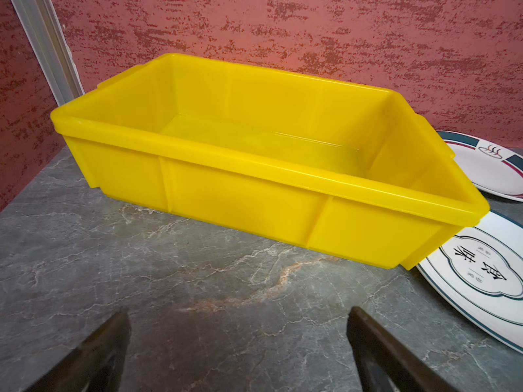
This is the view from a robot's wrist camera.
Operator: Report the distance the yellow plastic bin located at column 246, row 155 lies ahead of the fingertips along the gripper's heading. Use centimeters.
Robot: That'd be 10.6 cm.
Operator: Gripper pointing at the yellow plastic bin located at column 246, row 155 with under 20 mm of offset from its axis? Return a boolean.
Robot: False
